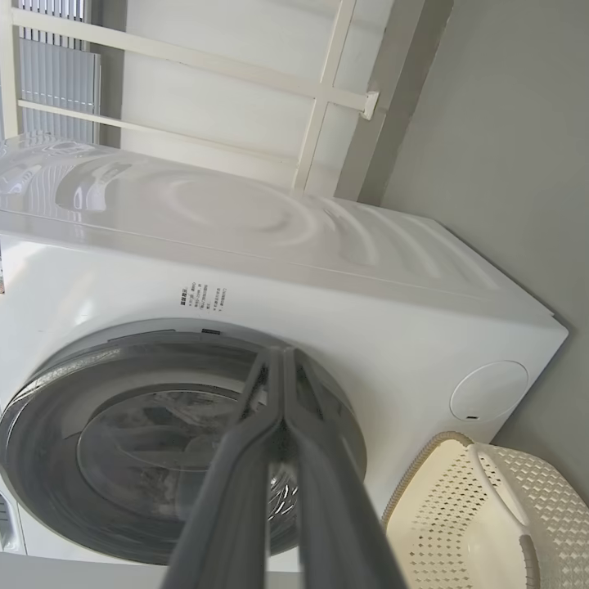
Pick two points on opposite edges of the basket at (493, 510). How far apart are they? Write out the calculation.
Real size: about 25.1 cm
Edges: (386, 510), (588, 510)
Apparent size = 588 - 386 = 202 px
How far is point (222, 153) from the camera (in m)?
1.15
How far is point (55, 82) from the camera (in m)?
1.06
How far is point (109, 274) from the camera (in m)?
0.39
